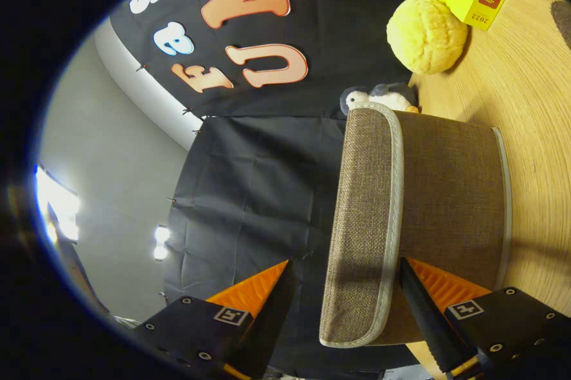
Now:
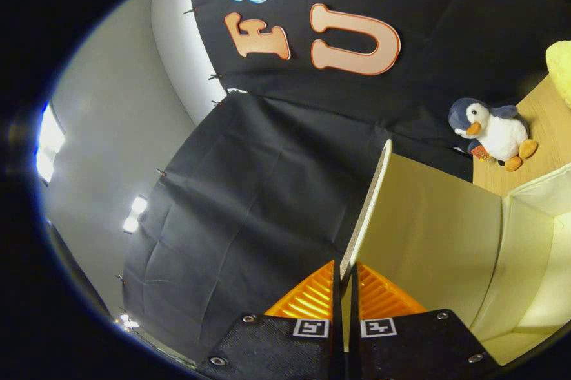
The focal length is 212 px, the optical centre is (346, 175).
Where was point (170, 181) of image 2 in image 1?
[180, 204]
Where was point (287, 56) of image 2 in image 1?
[231, 85]
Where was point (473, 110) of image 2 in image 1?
[351, 98]
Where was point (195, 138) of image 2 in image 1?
[189, 164]
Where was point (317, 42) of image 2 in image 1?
[245, 71]
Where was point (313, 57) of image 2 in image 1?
[250, 81]
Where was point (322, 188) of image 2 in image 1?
[293, 180]
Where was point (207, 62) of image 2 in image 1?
[175, 101]
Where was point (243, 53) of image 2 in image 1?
[199, 90]
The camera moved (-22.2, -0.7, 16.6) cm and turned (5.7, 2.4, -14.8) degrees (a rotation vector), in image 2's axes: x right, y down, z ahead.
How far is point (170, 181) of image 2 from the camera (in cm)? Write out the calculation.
Match in image 1: (180, 204)
Lens distortion: too large to triangulate
Depth by eye ~ 75.7 cm
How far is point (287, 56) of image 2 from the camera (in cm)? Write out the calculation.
Match in image 1: (231, 85)
Lens distortion: too large to triangulate
Depth by eye ~ 69.3 cm
